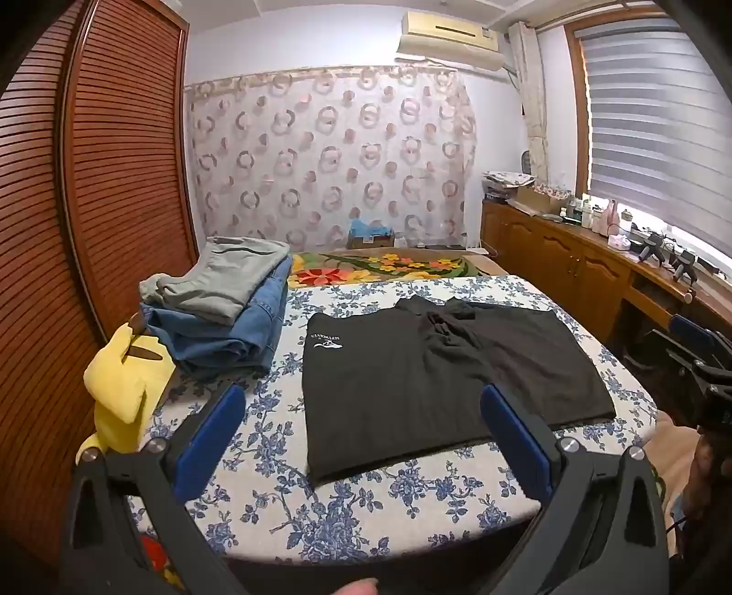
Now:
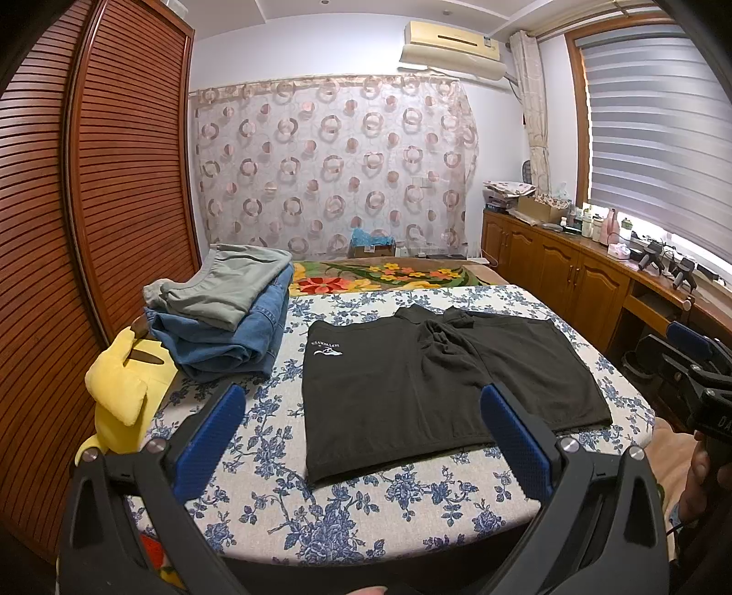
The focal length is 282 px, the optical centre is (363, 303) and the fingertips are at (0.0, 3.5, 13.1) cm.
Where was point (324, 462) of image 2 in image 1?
[326, 459]
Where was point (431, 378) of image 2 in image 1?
[434, 371]
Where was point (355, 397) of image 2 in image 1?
[357, 391]
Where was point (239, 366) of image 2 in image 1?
[238, 361]
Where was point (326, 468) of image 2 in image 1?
[328, 465]
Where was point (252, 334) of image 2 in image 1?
[251, 328]
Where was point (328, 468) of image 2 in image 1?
[330, 465]
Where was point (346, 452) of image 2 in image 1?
[348, 448]
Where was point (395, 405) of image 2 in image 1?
[397, 399]
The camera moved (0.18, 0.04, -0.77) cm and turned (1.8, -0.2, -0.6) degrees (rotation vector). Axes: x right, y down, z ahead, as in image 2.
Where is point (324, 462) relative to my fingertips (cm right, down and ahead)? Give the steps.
In image 1: (326, 459)
Lens distortion: too large to triangulate
Estimated depth ≈ 22.8 cm
Right of the camera ≈ -3.6 cm
Down from the camera ≈ 14.6 cm
Offset = (right, down, depth) − fingertips = (-3.6, 14.6, 22.8) − (0.0, 3.5, 13.1) = (-3.6, 11.1, 9.7) cm
Between the fingers? no
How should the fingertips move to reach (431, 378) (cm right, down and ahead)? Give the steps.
In image 1: (434, 371)
Lens distortion: small
Corrected for the turn = (434, 371) rotated by (-1.8, 0.2, 0.6) degrees = (435, 381)
Shift in x = 435 − 431 = 4 px, too small to triangulate
Estimated depth ≈ 33.2 cm
Right of the camera ≈ 8.4 cm
Down from the camera ≈ 9.2 cm
Offset = (right, down, depth) − fingertips = (8.4, 9.2, 33.2) − (0.0, 3.5, 13.1) = (8.4, 5.7, 20.1) cm
Between the fingers? no
